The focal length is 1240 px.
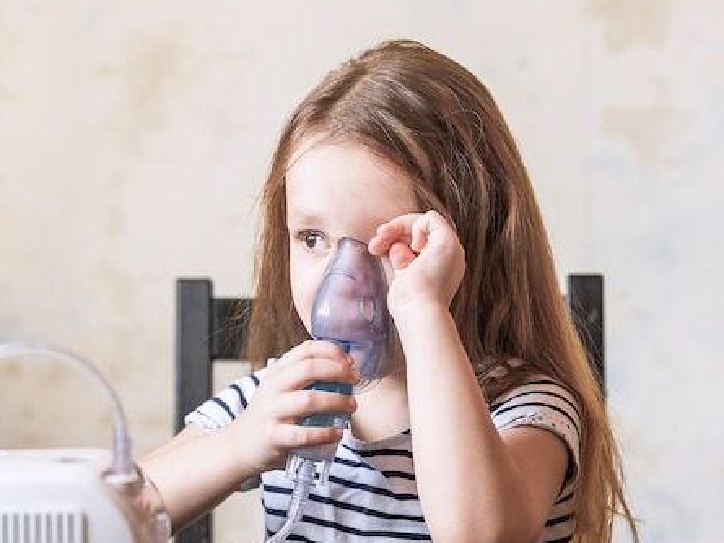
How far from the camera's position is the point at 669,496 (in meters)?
2.07

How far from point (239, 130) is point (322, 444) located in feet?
4.15

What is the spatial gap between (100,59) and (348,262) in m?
1.19

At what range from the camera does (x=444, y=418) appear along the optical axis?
2.76ft

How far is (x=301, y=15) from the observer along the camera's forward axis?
2.03m

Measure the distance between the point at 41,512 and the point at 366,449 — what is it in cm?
61

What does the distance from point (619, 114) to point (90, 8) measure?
881 mm

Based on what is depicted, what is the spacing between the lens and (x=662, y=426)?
206cm

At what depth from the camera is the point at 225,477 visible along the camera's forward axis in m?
0.92

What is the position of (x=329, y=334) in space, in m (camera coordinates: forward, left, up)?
(0.91, 0.02, -0.05)

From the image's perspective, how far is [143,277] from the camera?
6.60ft

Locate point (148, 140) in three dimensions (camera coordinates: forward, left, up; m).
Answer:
(2.02, 0.35, 0.21)

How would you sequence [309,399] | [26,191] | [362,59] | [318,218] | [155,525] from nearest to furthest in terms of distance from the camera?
1. [155,525]
2. [309,399]
3. [318,218]
4. [362,59]
5. [26,191]

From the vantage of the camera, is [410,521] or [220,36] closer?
[410,521]

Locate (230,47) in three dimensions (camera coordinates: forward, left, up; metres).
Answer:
(2.02, 0.21, 0.36)

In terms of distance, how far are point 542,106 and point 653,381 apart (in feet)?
1.60

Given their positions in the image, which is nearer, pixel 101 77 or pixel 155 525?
pixel 155 525

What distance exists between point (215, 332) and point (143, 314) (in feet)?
2.41

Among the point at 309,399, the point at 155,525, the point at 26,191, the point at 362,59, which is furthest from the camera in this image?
the point at 26,191

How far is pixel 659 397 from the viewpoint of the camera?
2.06m

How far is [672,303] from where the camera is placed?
6.79 feet

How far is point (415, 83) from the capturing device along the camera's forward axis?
1151mm

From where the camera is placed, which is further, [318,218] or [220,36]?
[220,36]
